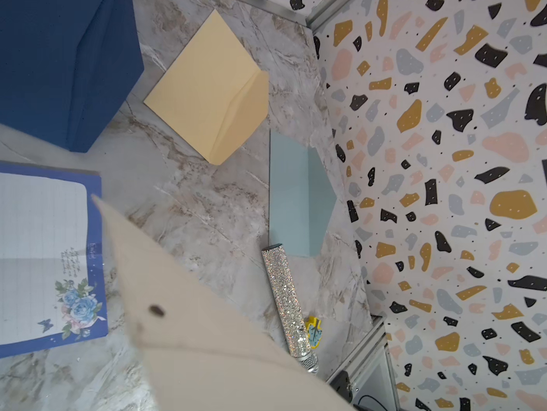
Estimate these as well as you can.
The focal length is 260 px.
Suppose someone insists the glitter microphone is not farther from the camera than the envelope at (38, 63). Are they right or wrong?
wrong
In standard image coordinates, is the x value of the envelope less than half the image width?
yes
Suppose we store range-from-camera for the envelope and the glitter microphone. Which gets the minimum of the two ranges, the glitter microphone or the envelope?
the envelope
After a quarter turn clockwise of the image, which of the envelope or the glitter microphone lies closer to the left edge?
the glitter microphone
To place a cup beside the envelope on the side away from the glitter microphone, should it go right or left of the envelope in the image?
left
